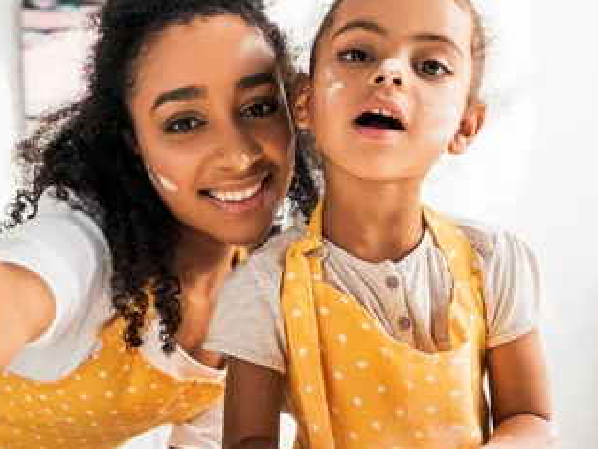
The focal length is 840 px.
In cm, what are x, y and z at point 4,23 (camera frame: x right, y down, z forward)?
(-90, -61, 253)

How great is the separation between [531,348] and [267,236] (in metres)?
0.28

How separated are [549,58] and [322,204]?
285 cm

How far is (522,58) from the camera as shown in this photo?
341 cm

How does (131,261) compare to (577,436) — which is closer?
(131,261)

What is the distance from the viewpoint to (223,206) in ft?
2.74

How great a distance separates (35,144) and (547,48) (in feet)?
9.09

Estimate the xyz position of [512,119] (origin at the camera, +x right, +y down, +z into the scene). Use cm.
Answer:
(82, -40, 338)

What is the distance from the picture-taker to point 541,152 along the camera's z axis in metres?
3.42

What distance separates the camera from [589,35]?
3507 millimetres

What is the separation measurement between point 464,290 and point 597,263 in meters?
2.87

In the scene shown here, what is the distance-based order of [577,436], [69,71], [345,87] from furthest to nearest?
[577,436], [69,71], [345,87]

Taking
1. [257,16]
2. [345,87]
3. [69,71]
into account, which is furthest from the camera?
[69,71]

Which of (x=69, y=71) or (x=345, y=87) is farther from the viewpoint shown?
(x=69, y=71)

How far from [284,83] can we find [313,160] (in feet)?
0.56

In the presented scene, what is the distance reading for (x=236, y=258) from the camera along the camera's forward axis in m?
0.97

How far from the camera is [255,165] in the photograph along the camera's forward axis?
836mm

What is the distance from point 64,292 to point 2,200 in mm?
1988

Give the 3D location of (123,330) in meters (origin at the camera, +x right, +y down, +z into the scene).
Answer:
(-0.19, 0.11, 0.87)

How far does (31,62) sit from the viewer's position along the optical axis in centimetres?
254

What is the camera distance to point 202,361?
92 cm

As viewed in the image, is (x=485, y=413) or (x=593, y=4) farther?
(x=593, y=4)

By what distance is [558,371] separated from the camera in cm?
340
